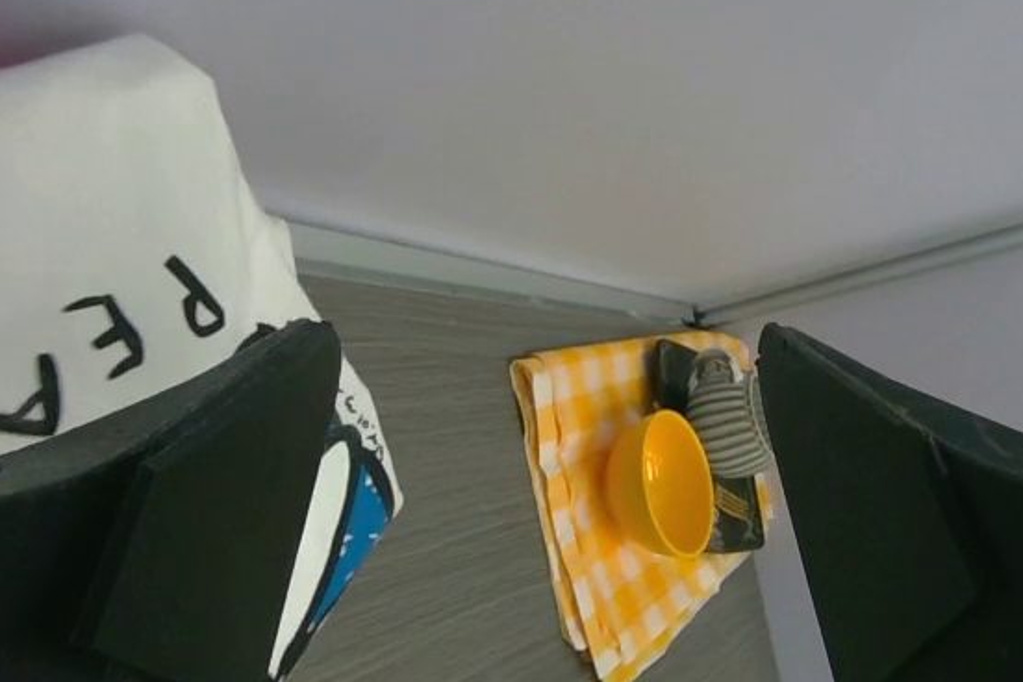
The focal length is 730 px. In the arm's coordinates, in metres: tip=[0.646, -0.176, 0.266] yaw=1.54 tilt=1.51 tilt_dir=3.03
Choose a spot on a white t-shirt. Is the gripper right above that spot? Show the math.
White t-shirt: at (99, 225)
Where the gripper would land: (19, 513)
Offset right in the image ≈ -0.049 m (measured in the arm's xy plane; from this camera angle, the point appears right of the landing spot)
Offset up in the image ≈ 0.052 m
Image right, in the arm's axes = (cos(yaw), sin(yaw)) = (cos(1.54), sin(1.54)) = (0.031, 1.000)
Image up, in the arm's axes = (-sin(yaw), cos(yaw)) = (-1.000, 0.031)
Move = offset right · image right + offset up · image up = -0.049 · (0.031, 1.000) + 0.052 · (-1.000, 0.031) = (-0.054, -0.047) m
New position = tip + move = (0.646, -0.176) + (-0.054, -0.047) = (0.592, -0.223) m
Distance to move = √((-0.054)² + (-0.047)²) = 0.072 m
Lined up (within 0.02 m)? 0.072 ≥ 0.02, so no
